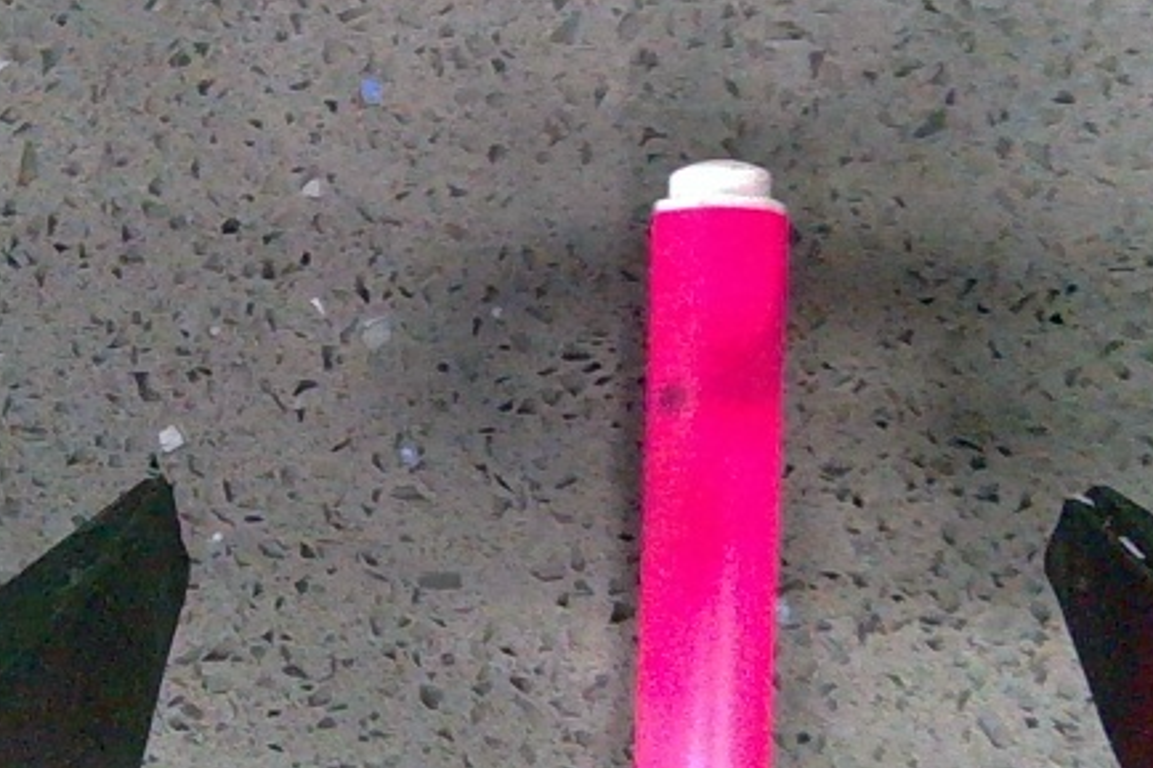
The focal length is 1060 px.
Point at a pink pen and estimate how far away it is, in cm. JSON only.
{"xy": [715, 535], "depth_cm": 11.9}
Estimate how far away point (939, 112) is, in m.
0.132
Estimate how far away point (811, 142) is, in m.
0.133
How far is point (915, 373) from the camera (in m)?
0.130
